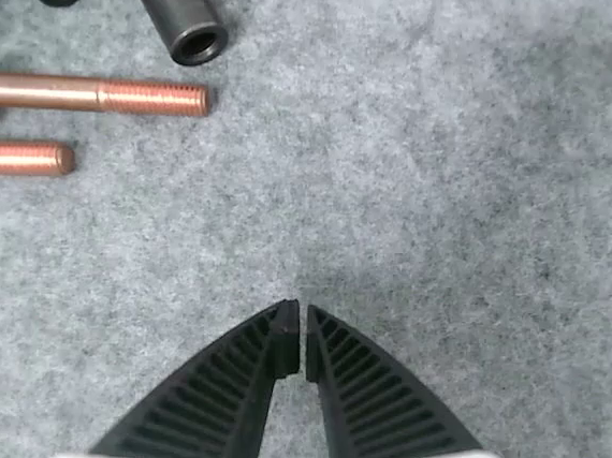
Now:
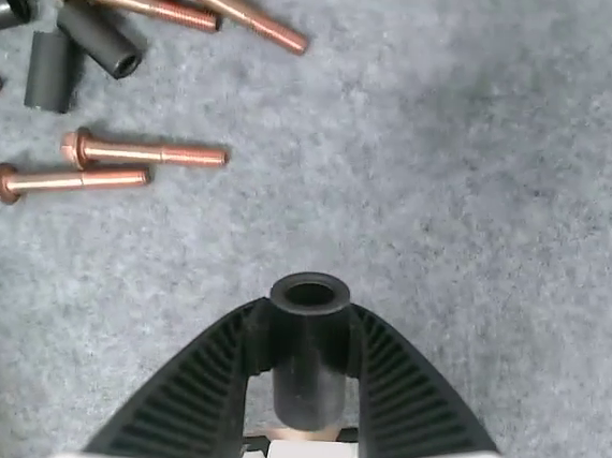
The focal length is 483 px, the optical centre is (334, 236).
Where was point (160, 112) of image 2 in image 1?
[106, 60]
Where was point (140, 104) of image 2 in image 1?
[76, 48]
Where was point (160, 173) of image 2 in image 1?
[92, 154]
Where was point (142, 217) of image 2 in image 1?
[50, 229]
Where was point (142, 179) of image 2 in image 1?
[57, 162]
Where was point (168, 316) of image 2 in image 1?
[67, 416]
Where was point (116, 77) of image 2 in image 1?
[43, 0]
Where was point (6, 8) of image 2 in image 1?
out of view
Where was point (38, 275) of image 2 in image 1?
out of view
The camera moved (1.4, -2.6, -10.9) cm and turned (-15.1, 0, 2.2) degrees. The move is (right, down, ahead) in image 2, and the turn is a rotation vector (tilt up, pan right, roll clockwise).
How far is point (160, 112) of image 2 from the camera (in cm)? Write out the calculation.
Same point in image 1: (106, 60)
Lens distortion: small
Corrected for the turn = (106, 60) rotated by (15.1, 0, -2.2) degrees = (63, -93)
Shift in y = -93 - 112 = -205 px
Pixels from centre = -93 - 236 = -329 px
Depth = (focal length · move down - pixels from centre · move ahead) / shift = (483 · (-2.6) - (-329) · (-10.9)) / (-205) = (-1255.8 - 3586.1) / (-205) = -4841.9 / (-205) = 23.6 cm
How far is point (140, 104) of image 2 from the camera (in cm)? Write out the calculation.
Same point in image 1: (76, 48)
Lens distortion: small
Corrected for the turn = (76, 48) rotated by (15.1, 0, -2.2) degrees = (26, -107)
Shift in y = -107 - 104 = -211 px
Pixels from centre = -107 - 236 = -343 px
Depth = (focal length · move down - pixels from centre · move ahead) / shift = (483 · (-2.6) - (-343) · (-10.9)) / (-211) = (-1255.8 - 3738.7) / (-211) = -4994.5 / (-211) = 23.7 cm
